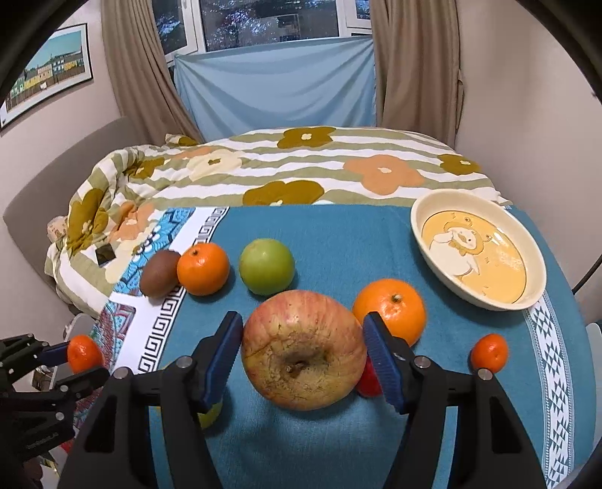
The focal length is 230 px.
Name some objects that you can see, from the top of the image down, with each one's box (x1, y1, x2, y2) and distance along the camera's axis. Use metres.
- floral striped blanket: [46, 127, 507, 317]; 0.674 m
- cream yellow bowl: [411, 189, 547, 311]; 0.228 m
- green apple: [239, 238, 295, 296]; 0.198 m
- brown avocado: [140, 249, 181, 299]; 0.213 m

